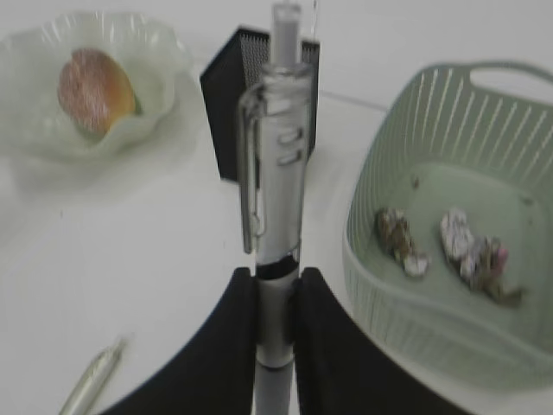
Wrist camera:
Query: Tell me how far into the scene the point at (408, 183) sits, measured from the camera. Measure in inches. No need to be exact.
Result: 15 inches.
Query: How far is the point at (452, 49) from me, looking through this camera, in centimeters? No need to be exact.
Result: 50 centimeters.
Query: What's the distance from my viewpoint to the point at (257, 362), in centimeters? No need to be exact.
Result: 12 centimeters.
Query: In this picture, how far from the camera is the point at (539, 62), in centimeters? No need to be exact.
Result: 47 centimeters.
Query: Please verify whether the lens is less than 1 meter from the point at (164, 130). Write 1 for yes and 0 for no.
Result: 1
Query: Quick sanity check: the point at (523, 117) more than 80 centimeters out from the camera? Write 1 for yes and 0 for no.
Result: 0
